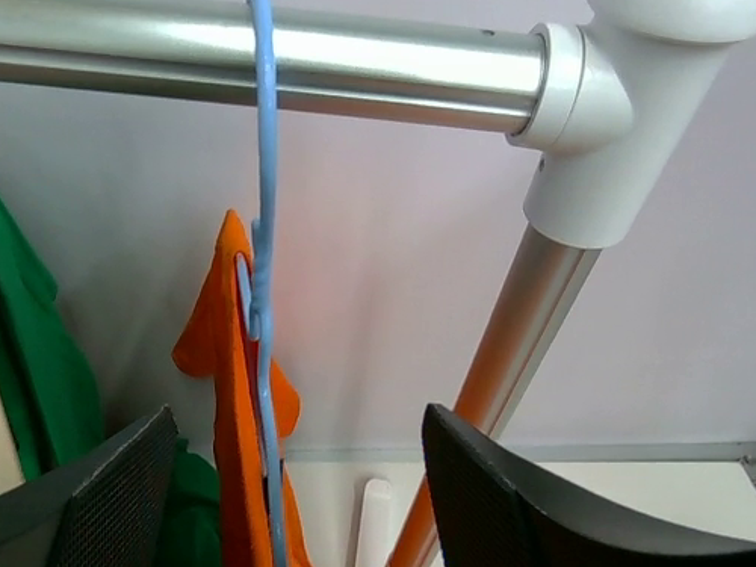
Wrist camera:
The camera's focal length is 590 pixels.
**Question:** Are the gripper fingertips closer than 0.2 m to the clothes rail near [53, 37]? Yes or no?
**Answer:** yes

